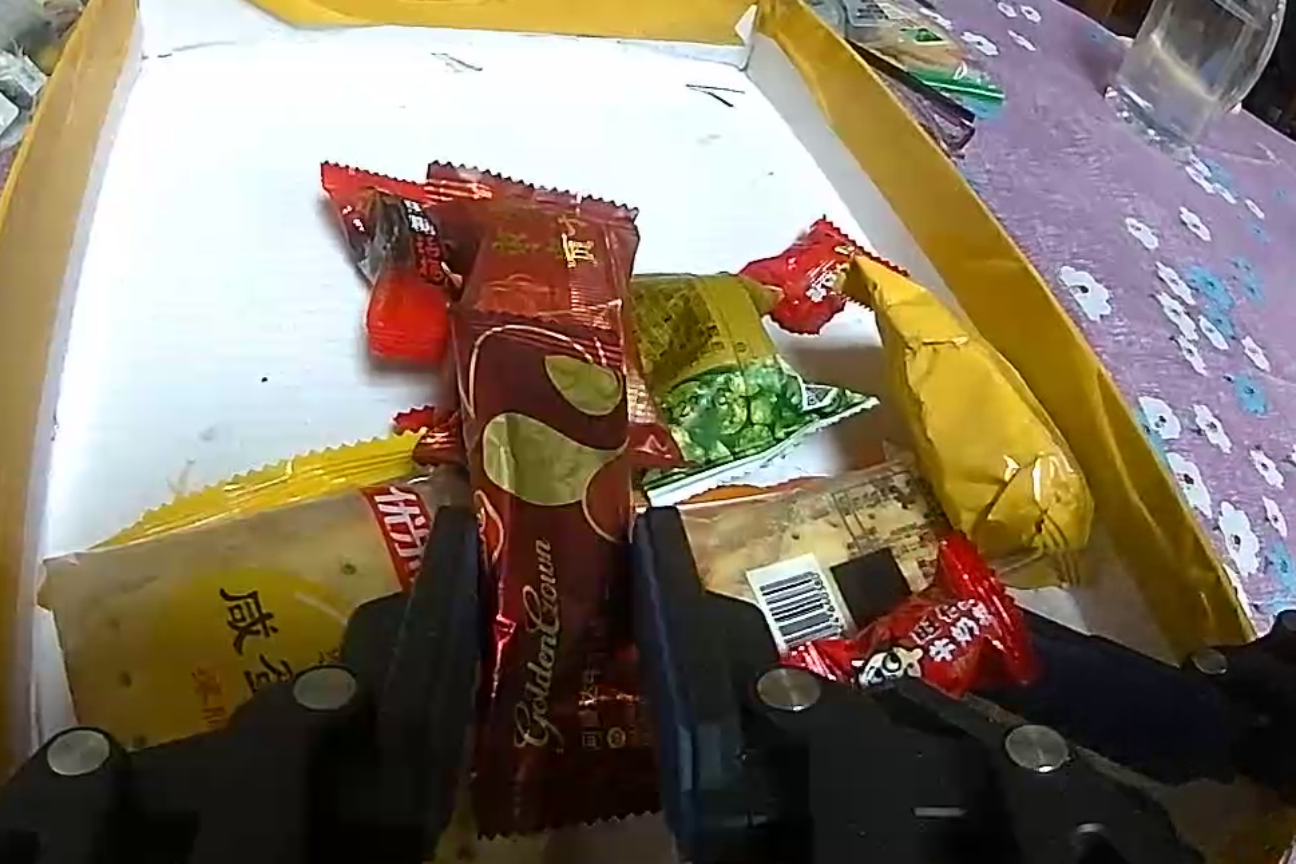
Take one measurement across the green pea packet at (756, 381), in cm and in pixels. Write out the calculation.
True span ~ 3.8 cm
Edges: (746, 280), (764, 456)
Span in pixels = sqrt((764 - 746)**2 + (456 - 280)**2) = 177 px
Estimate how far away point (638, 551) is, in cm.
11.1
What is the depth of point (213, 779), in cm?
6.4
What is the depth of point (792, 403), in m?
0.16
